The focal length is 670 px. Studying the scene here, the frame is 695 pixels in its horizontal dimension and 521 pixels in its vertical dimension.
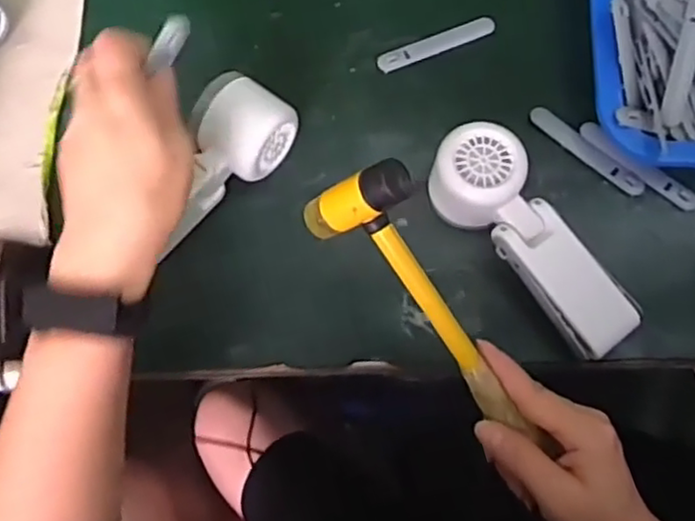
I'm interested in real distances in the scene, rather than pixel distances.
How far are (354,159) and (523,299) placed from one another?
0.16m

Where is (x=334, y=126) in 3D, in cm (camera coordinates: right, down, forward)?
(-0.9, -9.9, 49.8)

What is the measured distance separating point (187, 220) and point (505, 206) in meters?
0.21

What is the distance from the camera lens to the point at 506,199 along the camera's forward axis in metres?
0.43

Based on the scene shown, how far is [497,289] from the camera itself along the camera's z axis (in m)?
0.45

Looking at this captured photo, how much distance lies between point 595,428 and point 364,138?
254mm

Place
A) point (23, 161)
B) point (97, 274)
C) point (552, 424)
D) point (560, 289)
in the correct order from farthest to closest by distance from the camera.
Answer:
point (23, 161)
point (560, 289)
point (552, 424)
point (97, 274)

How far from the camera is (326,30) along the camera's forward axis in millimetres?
522

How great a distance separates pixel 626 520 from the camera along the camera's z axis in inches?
14.50

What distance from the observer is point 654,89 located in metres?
0.46

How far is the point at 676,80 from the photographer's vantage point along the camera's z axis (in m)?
0.46

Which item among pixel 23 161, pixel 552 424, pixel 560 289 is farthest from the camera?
pixel 23 161

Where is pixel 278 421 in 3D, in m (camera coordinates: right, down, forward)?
(-0.069, 0.161, 0.676)

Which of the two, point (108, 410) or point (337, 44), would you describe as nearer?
point (108, 410)

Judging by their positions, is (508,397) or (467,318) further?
(467,318)

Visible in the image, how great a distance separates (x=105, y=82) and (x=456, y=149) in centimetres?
21.4

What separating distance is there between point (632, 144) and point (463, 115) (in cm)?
12.0

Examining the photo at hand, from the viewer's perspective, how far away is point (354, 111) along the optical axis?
50.2cm

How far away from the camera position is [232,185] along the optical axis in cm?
47.1

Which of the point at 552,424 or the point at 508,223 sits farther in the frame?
the point at 508,223

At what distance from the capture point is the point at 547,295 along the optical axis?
1.408 feet

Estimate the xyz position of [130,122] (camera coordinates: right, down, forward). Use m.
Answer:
(-0.111, -0.071, 0.345)

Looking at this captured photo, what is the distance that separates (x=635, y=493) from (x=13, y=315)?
35.0cm
